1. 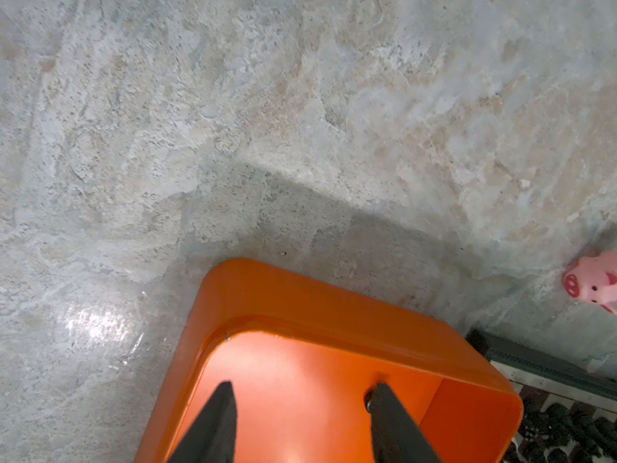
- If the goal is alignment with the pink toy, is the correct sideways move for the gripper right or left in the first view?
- right
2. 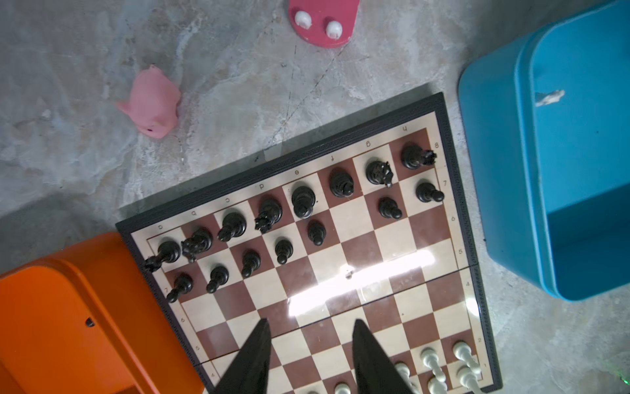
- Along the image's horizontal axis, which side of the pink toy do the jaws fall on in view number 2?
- right
